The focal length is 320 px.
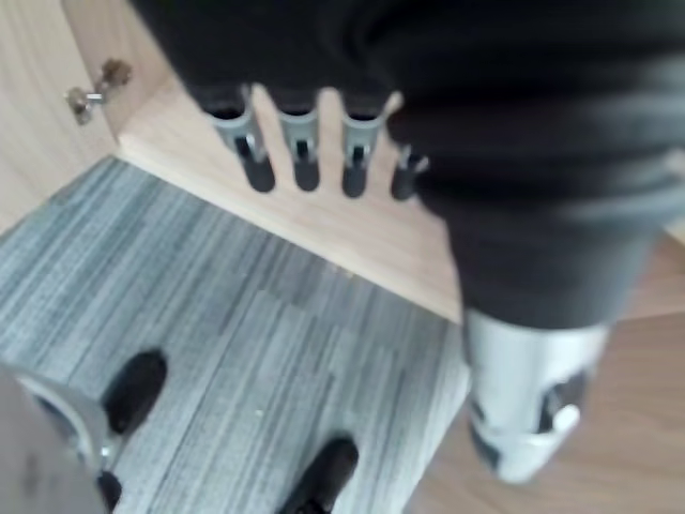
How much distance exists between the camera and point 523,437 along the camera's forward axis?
9.8cm

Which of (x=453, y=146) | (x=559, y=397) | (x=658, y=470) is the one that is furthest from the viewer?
(x=658, y=470)

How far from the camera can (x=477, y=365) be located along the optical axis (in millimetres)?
91

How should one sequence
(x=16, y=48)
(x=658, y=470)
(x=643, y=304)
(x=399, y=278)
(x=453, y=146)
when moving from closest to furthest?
(x=453, y=146) < (x=16, y=48) < (x=658, y=470) < (x=643, y=304) < (x=399, y=278)

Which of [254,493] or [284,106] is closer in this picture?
[284,106]

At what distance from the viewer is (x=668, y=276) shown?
45.7cm

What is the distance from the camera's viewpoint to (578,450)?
1.649 ft

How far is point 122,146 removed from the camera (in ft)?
1.723

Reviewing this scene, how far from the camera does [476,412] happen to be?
4.13 inches

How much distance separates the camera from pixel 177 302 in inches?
21.01

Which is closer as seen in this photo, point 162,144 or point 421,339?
point 162,144

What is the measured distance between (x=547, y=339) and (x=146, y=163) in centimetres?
64.5

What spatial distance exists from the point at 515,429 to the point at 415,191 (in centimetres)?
8.0

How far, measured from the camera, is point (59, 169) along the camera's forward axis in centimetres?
44.4

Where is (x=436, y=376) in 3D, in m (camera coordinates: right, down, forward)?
(0.179, 0.235, 0.679)

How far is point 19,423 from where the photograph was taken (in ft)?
0.451

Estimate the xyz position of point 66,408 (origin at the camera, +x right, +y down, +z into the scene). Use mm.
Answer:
(-170, 87, 193)

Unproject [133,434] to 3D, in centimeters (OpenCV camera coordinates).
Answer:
(-31.2, 24.4, 46.3)

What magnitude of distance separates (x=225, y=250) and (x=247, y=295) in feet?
0.301

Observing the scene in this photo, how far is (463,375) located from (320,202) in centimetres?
48.0

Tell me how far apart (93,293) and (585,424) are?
0.784 metres

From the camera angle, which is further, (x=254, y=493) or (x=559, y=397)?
(x=254, y=493)

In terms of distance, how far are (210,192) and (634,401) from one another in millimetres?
736
